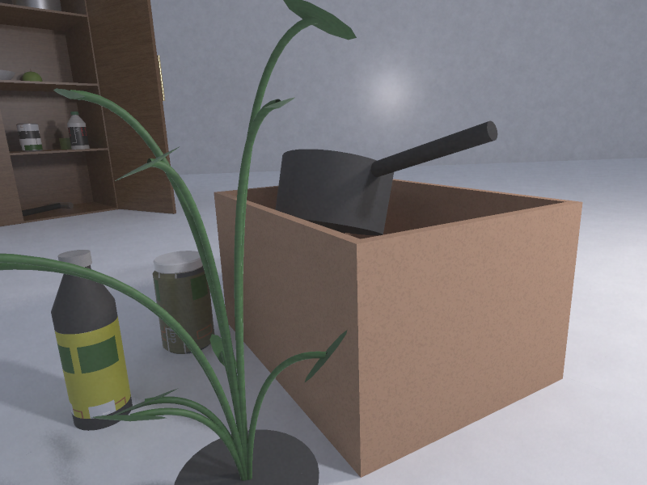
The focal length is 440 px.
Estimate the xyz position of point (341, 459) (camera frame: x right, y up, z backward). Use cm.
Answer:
(1.8, -20.9, -42.0)

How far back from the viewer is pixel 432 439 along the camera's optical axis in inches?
17.18

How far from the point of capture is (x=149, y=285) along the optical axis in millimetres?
930

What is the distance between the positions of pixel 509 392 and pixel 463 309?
144 mm

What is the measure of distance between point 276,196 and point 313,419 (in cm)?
37.3

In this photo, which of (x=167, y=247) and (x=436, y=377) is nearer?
(x=436, y=377)

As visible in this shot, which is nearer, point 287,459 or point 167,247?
point 287,459

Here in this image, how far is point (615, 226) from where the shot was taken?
128.8 cm

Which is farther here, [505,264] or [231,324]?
[231,324]

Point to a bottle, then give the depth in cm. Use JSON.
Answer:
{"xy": [90, 347], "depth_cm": 45.4}

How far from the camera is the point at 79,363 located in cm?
45.5

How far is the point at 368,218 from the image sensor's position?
1.949ft

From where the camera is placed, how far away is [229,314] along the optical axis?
0.713 m

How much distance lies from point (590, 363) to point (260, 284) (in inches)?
17.42

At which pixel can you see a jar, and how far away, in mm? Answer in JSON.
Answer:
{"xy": [183, 299], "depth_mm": 608}

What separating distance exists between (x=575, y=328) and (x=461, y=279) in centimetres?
37.4

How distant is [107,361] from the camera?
0.469 meters

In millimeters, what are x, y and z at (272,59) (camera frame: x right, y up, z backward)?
(-25, 90, -214)

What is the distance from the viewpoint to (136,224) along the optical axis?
1590 millimetres

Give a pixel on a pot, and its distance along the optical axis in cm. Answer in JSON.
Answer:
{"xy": [357, 181], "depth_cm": 58.2}
